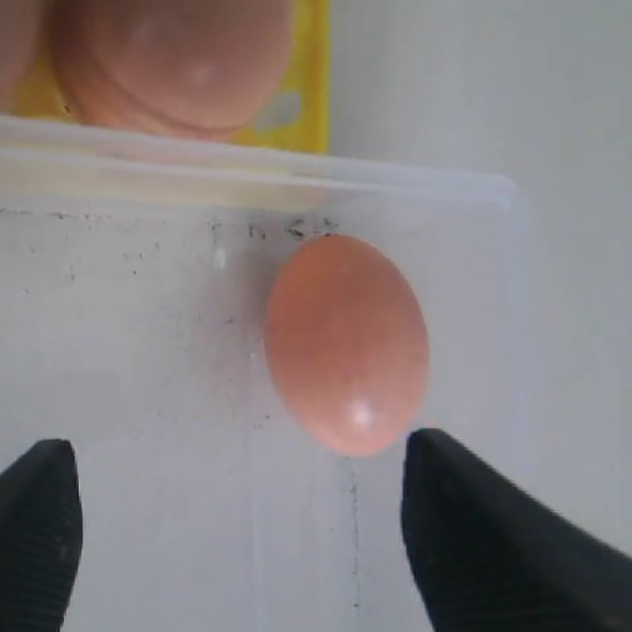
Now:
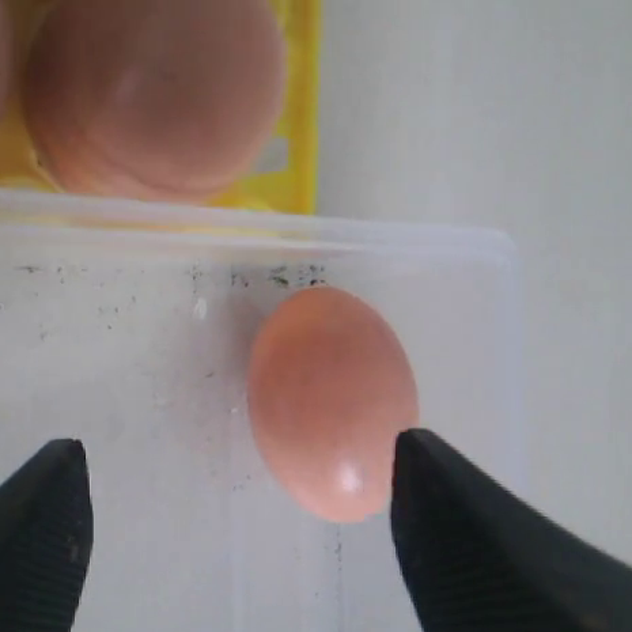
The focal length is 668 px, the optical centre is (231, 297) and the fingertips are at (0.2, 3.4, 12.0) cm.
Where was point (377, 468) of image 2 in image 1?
[387, 402]
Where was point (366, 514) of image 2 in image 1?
[378, 447]
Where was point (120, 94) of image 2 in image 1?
[140, 34]
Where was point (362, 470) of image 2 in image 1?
[373, 405]
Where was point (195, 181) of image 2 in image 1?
[211, 120]
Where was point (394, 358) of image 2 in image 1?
[405, 301]
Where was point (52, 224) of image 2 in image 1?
[74, 158]
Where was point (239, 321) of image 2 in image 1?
[257, 270]
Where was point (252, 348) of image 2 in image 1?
[269, 292]
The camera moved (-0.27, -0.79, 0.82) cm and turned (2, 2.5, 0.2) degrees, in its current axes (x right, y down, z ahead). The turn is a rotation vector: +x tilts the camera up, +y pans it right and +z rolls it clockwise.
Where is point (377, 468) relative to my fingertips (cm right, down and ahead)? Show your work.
Same point in image 1: (387, 402)
Lens distortion: small
Corrected for the turn = (387, 402) rotated by (-2, -2.5, -0.2) degrees = (358, 424)
Parallax in y = 424 - 468 = -44 px
Pixels from centre = 424 - 297 = 127 px
Depth = (focal length · move down - pixels from centre · move ahead) / parallax = (668 · (-0.79) - 127 · 0.82) / (-44) = (-527.72 - 104.14) / (-44) = -631.86 / (-44) = 14.4 cm
Right of the camera = (x - centre x) · depth / focal length = (377 - 231) · 14.4 / 668 = 3.1 cm
Down from the camera = (y - centre y) · depth / focal length = (468 - 297) · 14.4 / 668 = 3.7 cm
Offset = (right, down, depth) - fingertips = (3.1, 3.7, 14.4) - (0.2, 3.4, 12.0) = (2.9, 0.3, 2.4) cm
If I closed now, would that point be between the fingertips? no
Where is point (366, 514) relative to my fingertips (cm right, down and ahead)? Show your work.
Same point in image 1: (378, 447)
Lens distortion: small
Corrected for the turn = (378, 447) rotated by (-2, -2.5, -0.2) degrees = (349, 470)
Parallax in y = 470 - 514 = -44 px
Pixels from centre = 470 - 297 = 173 px
Depth = (focal length · move down - pixels from centre · move ahead) / parallax = (668 · (-0.79) - 173 · 0.82) / (-44) = (-527.72 - 141.86) / (-44) = -669.58 / (-44) = 15.2 cm
Right of the camera = (x - centre x) · depth / focal length = (366 - 231) · 15.2 / 668 = 3.1 cm
Down from the camera = (y - centre y) · depth / focal length = (514 - 297) · 15.2 / 668 = 4.9 cm
Offset = (right, down, depth) - fingertips = (3.1, 4.9, 15.2) - (0.2, 3.4, 12.0) = (2.9, 1.5, 3.2) cm
If I closed now, would that point be between the fingertips? no
